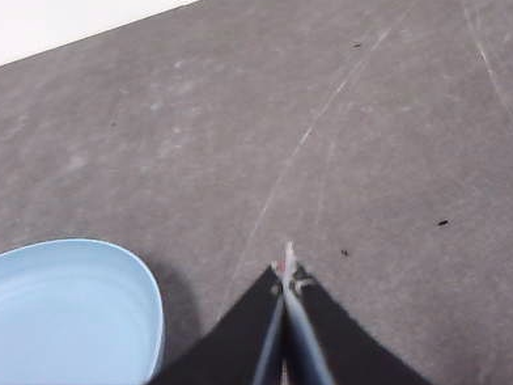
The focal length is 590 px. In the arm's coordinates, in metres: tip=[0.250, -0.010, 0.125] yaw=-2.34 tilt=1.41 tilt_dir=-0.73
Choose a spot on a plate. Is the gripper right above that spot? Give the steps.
Plate: pixel (3, 338)
Spot straight below the gripper: below the image
Error right in the image ≈ -0.187 m
Error up in the image ≈ 0.128 m
Image right, in the arm's axes = (cos(yaw), sin(yaw)) = (cos(-2.34), sin(-2.34)) = (-0.696, -0.718)
Image up, in the arm's axes = (-sin(yaw), cos(yaw)) = (0.718, -0.696)
Move = error right × image right + error up × image up = -0.187 × (-0.696, -0.718) + 0.128 × (0.718, -0.696) = (0.222, 0.045) m
Goal = tip + move = (0.250, -0.010) + (0.222, 0.045) = (0.472, 0.035) m
Distance to move = √(0.222² + 0.045²) = 0.227 m
Lined up (within 0.02 m)? 0.227 ≥ 0.02, so no
